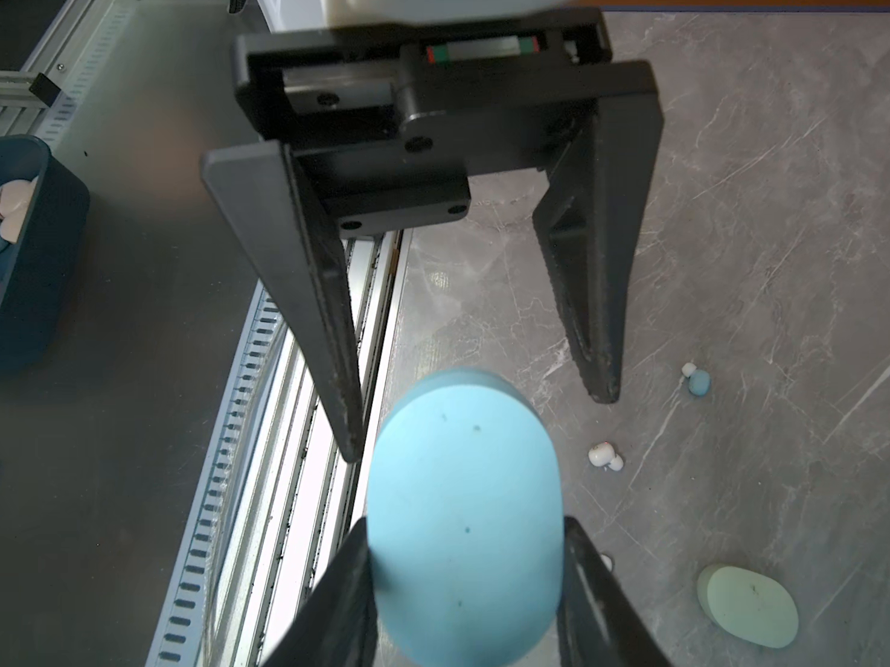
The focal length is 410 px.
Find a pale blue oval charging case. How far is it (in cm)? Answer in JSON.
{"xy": [465, 520], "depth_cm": 7.7}
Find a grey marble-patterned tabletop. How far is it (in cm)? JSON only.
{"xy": [843, 206], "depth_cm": 41.5}
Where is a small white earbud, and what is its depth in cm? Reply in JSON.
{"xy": [604, 456], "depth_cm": 33.3}
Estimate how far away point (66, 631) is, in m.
0.326
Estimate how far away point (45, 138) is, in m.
0.519
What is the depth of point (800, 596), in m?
0.303
